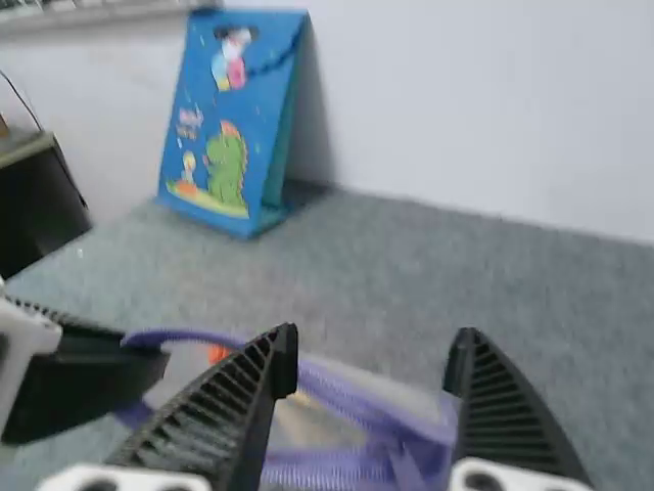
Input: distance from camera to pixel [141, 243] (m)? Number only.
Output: 0.592
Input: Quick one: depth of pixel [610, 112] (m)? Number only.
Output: 0.388
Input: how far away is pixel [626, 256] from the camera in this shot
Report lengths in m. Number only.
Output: 0.415
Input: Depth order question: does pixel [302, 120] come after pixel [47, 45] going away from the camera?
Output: nope
